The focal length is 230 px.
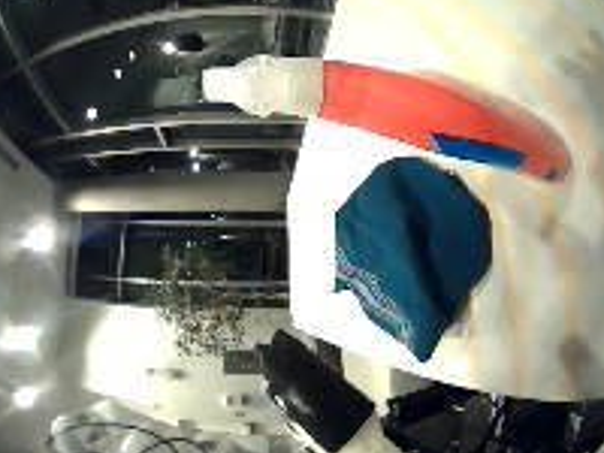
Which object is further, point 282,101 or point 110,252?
point 110,252

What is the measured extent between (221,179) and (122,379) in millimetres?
3445

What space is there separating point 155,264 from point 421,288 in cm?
410.6

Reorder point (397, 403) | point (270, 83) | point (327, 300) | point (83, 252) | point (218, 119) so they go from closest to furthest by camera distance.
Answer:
point (270, 83) < point (397, 403) < point (327, 300) < point (218, 119) < point (83, 252)

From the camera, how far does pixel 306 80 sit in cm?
10.2

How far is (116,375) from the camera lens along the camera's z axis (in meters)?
2.38

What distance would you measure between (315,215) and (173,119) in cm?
213.7

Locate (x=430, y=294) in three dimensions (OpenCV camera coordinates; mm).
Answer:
(140, 73, 229)

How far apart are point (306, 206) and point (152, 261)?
3471 mm

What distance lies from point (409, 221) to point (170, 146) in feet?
10.00

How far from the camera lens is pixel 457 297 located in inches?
9.14

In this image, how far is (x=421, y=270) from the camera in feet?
0.80

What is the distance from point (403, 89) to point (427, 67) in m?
0.29

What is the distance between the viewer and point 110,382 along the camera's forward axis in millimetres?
2294

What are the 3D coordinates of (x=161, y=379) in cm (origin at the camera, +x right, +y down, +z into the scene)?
(-199.3, 232.1, 260.9)

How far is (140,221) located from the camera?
3.36 m

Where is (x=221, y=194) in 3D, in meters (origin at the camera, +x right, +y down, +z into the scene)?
(-1.073, -0.428, 2.945)

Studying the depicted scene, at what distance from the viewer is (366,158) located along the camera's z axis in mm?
508

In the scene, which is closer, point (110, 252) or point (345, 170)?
point (345, 170)

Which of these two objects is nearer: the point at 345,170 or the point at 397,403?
the point at 397,403

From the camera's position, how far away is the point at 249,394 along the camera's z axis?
2.89 m

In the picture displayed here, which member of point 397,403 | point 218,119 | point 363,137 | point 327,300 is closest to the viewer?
point 397,403

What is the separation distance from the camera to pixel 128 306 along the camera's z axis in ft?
9.50
